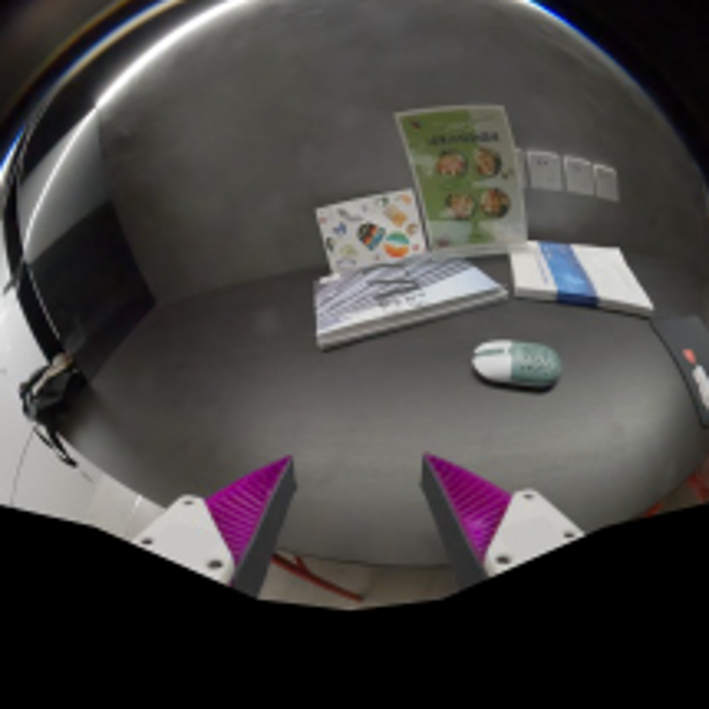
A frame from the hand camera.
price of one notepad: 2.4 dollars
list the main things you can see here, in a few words mouse, booklets, green poster, patterned card, wall sockets, gripper fingers
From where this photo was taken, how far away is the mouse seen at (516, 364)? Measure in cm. 27.3
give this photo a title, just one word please desktop
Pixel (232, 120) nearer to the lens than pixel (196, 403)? no
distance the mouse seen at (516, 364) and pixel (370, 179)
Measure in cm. 47.7
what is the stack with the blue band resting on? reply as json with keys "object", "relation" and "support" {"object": "stack with the blue band", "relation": "on", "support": "dark table"}
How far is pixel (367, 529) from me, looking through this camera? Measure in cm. 20.6
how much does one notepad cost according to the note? one notepad costs 2.4 dollars.
